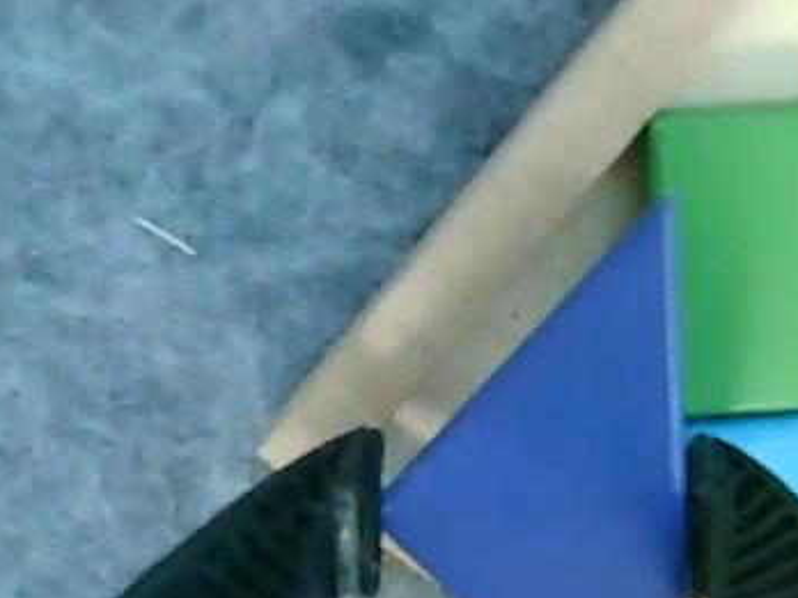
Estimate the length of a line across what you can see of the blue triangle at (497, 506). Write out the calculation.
True span ≈ 3.2 cm
Edge pixels: (386, 511), (681, 500)
Span in the image = √((681 − 386)² + (511 − 500)²) = 295 px
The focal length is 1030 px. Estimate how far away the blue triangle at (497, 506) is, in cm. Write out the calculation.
Depth = focal length × true span / span in the image = 1030 × 3.2 / 295 = 11.2 cm
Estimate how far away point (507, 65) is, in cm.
11.9
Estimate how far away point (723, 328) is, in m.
0.118
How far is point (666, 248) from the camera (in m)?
0.104
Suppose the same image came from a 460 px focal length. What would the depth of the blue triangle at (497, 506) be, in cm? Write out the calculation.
Depth = focal length × true span / span in the image = 460 × 3.2 / 295 = 5.0 cm
